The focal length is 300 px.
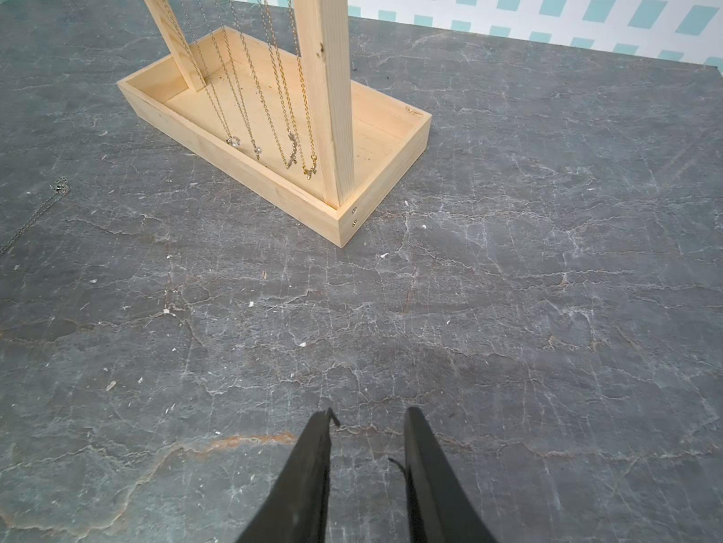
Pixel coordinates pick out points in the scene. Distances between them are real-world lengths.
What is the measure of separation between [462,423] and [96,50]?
0.637 m

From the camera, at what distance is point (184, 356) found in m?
0.224

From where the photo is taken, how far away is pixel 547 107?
14.56 inches

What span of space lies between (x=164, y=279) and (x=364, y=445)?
20.0 centimetres

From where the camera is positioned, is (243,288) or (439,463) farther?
(243,288)

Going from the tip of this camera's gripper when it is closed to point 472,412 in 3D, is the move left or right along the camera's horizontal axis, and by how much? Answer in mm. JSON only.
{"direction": "right", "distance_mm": 72}

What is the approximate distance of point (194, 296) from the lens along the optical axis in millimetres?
247

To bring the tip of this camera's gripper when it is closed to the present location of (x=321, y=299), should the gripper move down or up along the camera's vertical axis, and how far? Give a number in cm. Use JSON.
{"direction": "up", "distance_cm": 2.8}

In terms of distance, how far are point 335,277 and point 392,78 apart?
11.42 inches

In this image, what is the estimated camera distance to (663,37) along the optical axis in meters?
0.420

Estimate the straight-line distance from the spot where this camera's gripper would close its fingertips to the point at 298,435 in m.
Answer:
0.122

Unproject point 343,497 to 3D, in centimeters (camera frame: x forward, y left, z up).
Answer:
(18.3, 1.1, -12.4)

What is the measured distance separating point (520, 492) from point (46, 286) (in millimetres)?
376

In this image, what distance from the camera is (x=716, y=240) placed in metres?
0.272

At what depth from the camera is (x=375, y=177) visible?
26.0cm

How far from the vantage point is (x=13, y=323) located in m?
0.237

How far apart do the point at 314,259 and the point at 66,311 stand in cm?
19.6

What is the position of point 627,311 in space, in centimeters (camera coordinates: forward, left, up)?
(23.8, -21.2, -2.9)

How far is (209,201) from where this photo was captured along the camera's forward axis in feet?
0.970

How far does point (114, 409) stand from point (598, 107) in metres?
0.561

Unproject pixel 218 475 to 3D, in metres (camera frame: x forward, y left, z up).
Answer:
(0.189, 0.087, -0.115)

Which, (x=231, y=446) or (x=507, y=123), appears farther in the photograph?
(x=507, y=123)

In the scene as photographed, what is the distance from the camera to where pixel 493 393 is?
0.689ft

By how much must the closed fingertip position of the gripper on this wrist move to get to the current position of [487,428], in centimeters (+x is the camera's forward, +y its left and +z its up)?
(10.3, -8.1, -4.8)

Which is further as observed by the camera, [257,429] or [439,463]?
[257,429]

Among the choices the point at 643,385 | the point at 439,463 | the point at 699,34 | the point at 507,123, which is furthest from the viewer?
the point at 699,34

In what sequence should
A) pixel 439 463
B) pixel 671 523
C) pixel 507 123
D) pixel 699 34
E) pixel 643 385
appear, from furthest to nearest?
pixel 699 34, pixel 507 123, pixel 643 385, pixel 671 523, pixel 439 463
